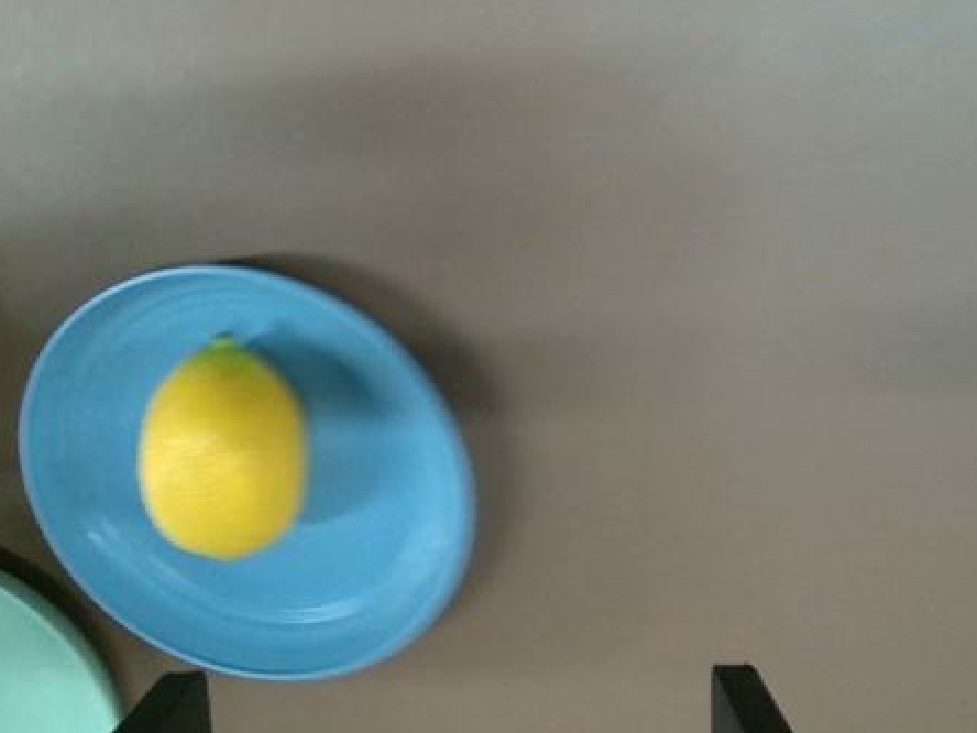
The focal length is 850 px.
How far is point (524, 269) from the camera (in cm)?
34.0
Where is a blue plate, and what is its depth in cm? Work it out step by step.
Location: (366, 573)
Edge pixels: (35, 366), (458, 578)
Size in the image = sqrt((458 - 35)^2 + (578 - 366)^2) = 473 px
Real size ≈ 19.7 cm
Distance from the camera = focal length * real size / size in the image = 850 * 19.7 / 473 = 35.4 cm
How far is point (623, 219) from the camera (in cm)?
32.9
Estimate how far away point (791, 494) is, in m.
0.36
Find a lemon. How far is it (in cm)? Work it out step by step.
Location: (223, 421)
Edge pixels: (154, 526), (289, 390)
Size in the image = sqrt((289 - 154)^2 + (526 - 390)^2) = 192 px
Real size ≈ 7.2 cm
Distance from the camera = focal length * real size / size in the image = 850 * 7.2 / 192 = 31.9 cm
